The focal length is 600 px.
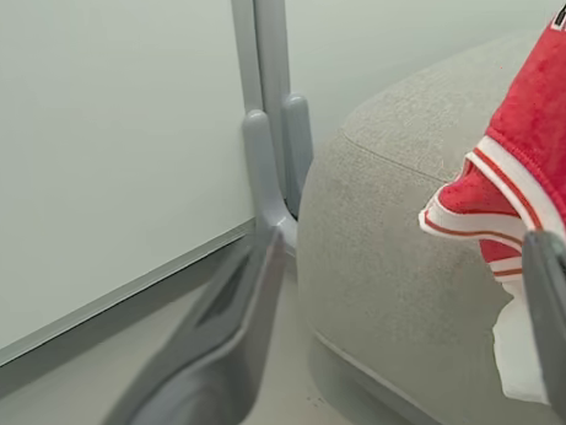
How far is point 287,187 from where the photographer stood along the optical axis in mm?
922

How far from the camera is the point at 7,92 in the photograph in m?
0.645

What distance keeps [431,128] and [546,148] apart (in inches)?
9.47

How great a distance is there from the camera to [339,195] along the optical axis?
1.792 feet

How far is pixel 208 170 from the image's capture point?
2.748 feet

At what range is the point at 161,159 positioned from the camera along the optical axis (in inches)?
30.85

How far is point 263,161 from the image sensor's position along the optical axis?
2.857 feet

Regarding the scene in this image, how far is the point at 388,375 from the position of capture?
0.563m

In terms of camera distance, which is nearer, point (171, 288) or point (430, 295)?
point (430, 295)

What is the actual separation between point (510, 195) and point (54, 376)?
673 millimetres

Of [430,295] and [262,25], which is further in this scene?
[262,25]

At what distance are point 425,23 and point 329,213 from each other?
579mm

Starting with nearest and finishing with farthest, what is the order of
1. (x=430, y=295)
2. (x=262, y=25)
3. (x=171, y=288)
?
(x=430, y=295)
(x=262, y=25)
(x=171, y=288)

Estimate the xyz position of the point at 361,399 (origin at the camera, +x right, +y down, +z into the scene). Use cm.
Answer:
(9.5, 22.6, 70.0)

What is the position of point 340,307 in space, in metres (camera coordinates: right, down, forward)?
(0.058, 0.094, 0.584)

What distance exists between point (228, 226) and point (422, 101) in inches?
16.55

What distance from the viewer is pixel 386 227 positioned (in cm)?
50.2

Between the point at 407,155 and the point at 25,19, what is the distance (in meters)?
0.396

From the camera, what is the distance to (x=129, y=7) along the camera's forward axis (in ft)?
2.262

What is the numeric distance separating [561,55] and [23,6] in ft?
1.741

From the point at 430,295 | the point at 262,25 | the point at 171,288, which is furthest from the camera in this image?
the point at 171,288

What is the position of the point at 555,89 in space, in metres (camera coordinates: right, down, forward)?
(0.129, -0.060, 0.269)
